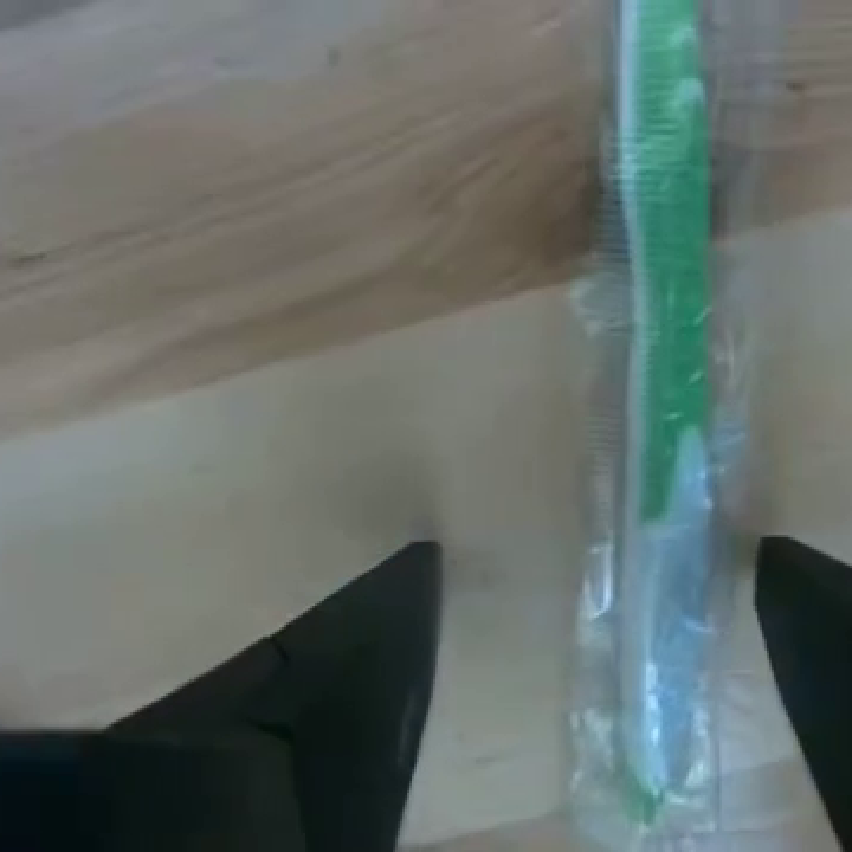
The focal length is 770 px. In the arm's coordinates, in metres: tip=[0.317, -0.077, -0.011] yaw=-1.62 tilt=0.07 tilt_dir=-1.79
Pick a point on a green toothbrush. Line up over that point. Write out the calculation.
Green toothbrush: pixel (663, 356)
Where the gripper would land: (608, 567)
Error right in the picture ≈ 0.006 m
Error up in the picture ≈ 0.031 m
Picture right, in the arm's axes = (cos(yaw), sin(yaw)) = (cos(-1.62), sin(-1.62)) = (-0.049, -0.999)
Picture up, in the arm's axes = (-sin(yaw), cos(yaw)) = (0.999, -0.049)
Move = error right × picture right + error up × picture up = 0.006 × (-0.049, -0.999) + 0.031 × (0.999, -0.049) = (0.031, -0.008) m
Goal = tip + move = (0.317, -0.077) + (0.031, -0.008) = (0.348, -0.085) m
Length of the move = √(0.031² + (-0.008)²) = 0.032 m
Already lined up (within 0.02 m)? 0.032 ≥ 0.02, so no
